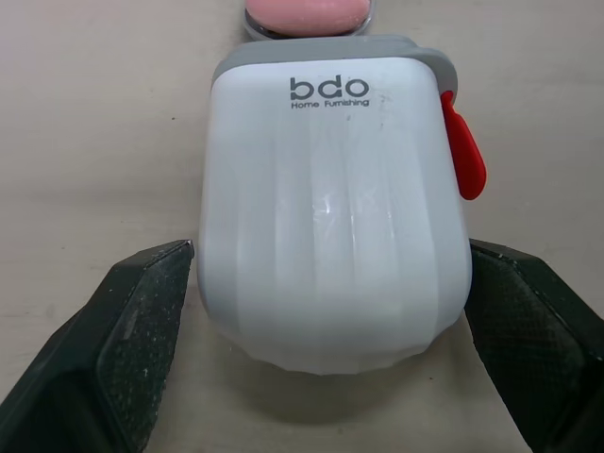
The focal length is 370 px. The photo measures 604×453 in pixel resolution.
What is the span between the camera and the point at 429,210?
0.08 meters

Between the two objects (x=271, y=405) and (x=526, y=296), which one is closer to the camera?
(x=526, y=296)

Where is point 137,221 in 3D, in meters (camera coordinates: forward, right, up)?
(0.127, -0.057, 0.002)

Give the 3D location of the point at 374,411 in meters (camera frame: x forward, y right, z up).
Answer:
(0.095, 0.018, -0.048)

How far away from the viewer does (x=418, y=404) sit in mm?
95

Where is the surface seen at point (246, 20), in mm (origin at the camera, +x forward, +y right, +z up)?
(146, -22, 82)

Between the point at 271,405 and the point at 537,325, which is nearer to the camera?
the point at 537,325

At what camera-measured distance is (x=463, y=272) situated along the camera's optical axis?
3.12 inches

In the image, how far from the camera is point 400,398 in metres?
0.10

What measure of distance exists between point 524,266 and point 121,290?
7.8 cm

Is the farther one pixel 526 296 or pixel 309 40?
pixel 309 40

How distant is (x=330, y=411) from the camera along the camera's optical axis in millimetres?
96

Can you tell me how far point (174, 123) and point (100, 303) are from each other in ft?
0.34

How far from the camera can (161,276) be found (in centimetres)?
8.2

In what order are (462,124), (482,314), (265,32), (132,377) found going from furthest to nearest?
(265,32) > (462,124) > (482,314) > (132,377)

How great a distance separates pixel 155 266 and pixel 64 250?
0.213ft

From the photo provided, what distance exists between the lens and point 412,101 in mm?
94

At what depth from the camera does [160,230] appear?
12.5 centimetres

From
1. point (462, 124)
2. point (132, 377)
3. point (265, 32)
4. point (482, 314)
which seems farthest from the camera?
point (265, 32)

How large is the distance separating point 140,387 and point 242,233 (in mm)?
36

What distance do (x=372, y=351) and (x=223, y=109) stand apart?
0.234ft

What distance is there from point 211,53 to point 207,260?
12.4 cm

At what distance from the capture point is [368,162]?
8.7 centimetres
